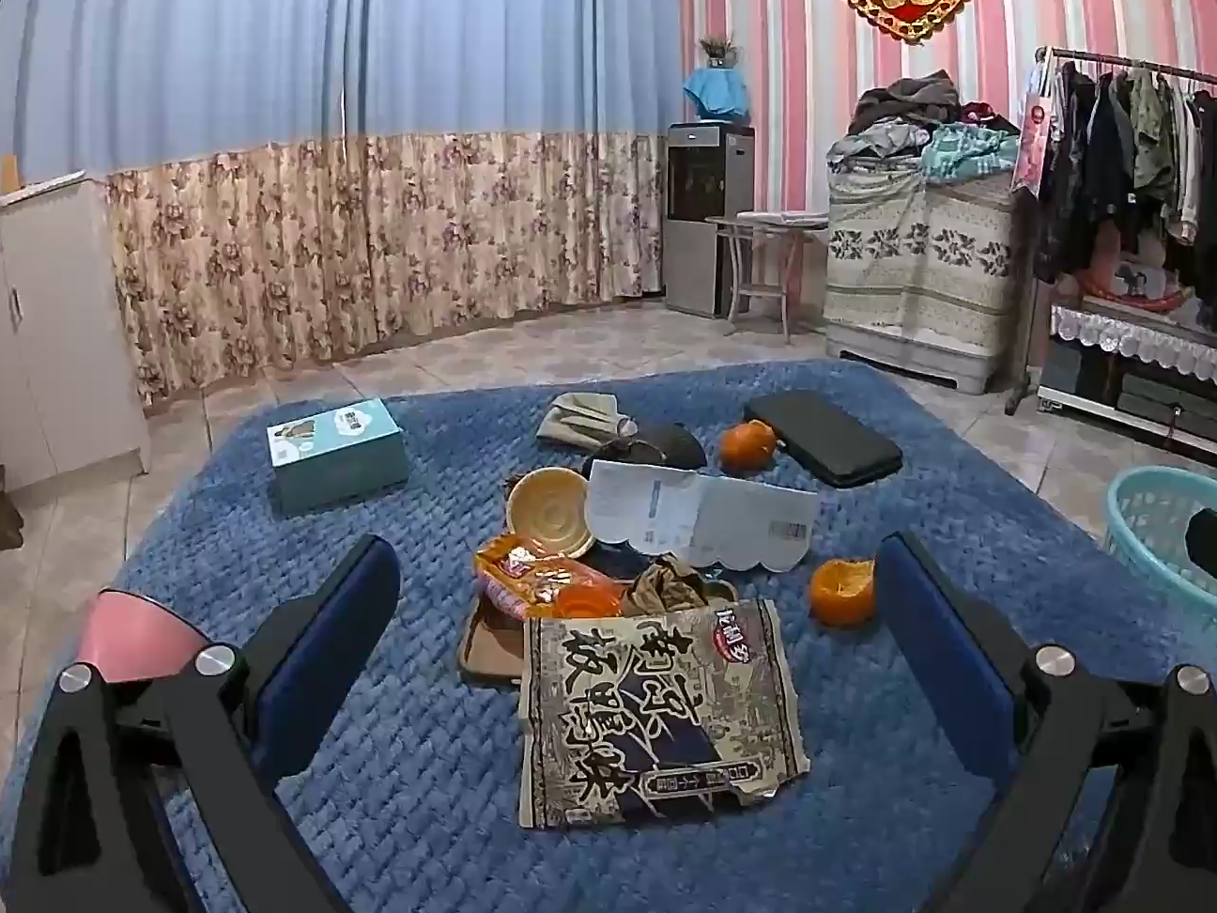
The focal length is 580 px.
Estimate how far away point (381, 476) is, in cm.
42.3
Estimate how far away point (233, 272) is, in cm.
187.1
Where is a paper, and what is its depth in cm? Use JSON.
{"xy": [703, 518], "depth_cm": 33.3}
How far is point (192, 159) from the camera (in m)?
1.617
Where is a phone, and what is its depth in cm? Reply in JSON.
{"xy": [818, 434], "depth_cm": 49.1}
